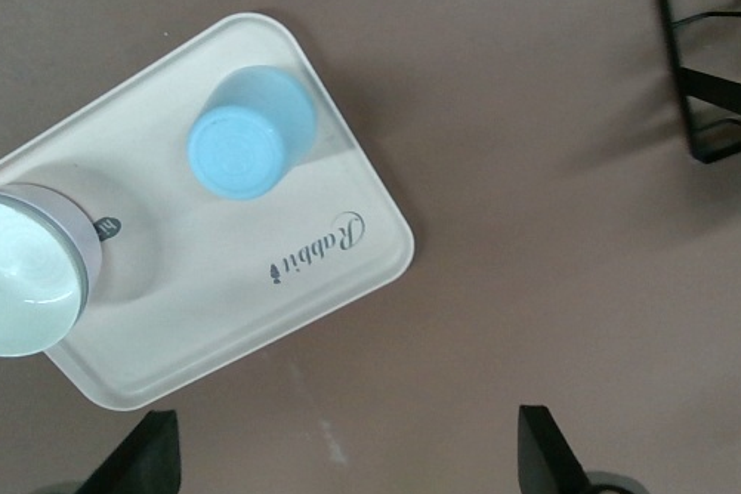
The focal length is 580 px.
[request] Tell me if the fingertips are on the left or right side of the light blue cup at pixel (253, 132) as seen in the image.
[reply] right
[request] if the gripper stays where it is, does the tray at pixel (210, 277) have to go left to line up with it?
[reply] no
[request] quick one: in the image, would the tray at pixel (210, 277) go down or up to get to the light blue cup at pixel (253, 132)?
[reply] up
